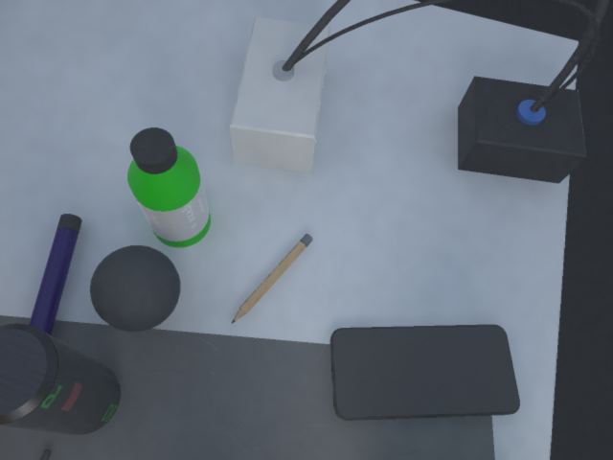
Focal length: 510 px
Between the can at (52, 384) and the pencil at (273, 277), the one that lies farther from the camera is the pencil.
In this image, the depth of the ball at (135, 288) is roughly 36.5 cm.
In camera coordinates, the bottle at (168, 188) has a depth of 36.6 cm.
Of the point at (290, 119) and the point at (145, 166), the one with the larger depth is the point at (290, 119).
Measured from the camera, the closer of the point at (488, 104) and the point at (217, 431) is the point at (217, 431).
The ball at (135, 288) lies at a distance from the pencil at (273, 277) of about 11.7 cm.
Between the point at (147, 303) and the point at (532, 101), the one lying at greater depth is the point at (532, 101).
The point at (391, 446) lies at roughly 39.2 cm from the camera.
